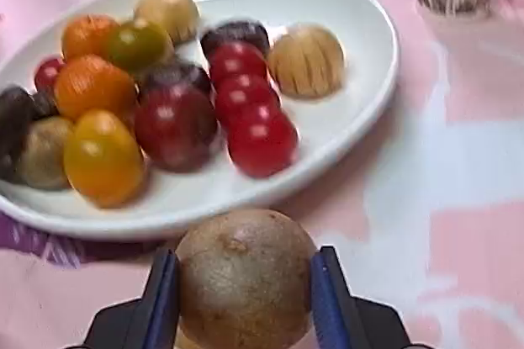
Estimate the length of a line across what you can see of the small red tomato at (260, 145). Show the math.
Physical span ≈ 3.2 cm
Opposite edges: (229, 152), (298, 138)
Span in pixels = √((298 - 229)² + (152 - 138)²) = 70 px
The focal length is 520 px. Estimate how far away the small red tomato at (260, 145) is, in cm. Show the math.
Distance from the camera = focal length · physical span / span in pixels = 520 · 3.2 / 70 = 23.8 cm
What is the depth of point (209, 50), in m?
0.309
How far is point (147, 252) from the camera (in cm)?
22.9
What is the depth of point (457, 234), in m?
0.203
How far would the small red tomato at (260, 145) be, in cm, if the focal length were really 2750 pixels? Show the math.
Distance from the camera = focal length · physical span / span in pixels = 2750 · 3.2 / 70 = 125.7 cm
